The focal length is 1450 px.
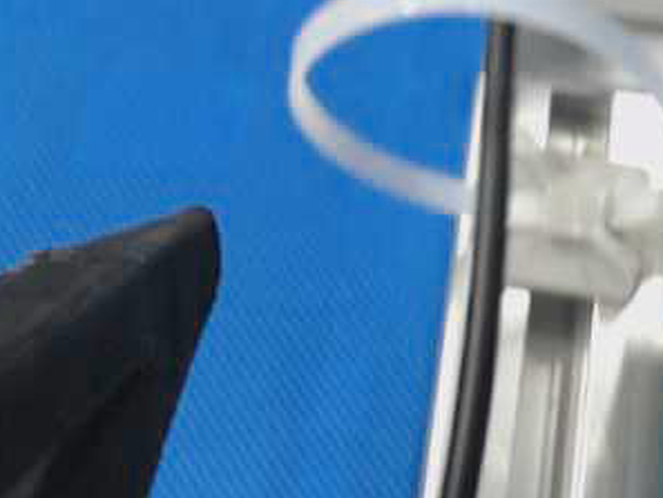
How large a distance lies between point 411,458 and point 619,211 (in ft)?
0.155

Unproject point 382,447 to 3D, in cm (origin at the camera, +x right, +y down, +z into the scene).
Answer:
(0.7, 2.7, 20.2)

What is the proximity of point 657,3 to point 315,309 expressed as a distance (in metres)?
0.065

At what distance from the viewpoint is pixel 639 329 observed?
178mm

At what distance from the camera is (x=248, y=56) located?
0.228m

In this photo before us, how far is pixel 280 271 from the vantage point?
21.3 cm

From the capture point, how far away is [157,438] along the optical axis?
0.142m

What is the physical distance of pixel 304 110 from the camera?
0.157 metres

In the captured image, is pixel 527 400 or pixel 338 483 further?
pixel 338 483

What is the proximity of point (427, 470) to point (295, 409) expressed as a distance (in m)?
0.023

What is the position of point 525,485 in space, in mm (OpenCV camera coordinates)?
(23, 29, 175)

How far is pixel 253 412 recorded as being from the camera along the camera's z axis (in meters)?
0.205

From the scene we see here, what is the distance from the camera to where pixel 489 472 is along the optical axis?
0.176 m

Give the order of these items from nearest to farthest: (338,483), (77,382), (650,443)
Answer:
(77,382), (650,443), (338,483)

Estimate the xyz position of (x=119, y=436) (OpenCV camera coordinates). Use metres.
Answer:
(-0.019, 0.017, 0.133)

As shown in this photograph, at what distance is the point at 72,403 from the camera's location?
11.8cm

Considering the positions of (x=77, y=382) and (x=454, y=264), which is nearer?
(x=77, y=382)

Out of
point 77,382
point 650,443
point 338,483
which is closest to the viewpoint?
point 77,382

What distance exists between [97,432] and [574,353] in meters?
0.070

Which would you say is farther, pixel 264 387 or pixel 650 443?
pixel 264 387

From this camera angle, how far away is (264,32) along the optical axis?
9.04 inches

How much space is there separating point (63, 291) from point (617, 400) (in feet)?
0.258

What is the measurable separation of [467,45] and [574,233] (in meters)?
0.059
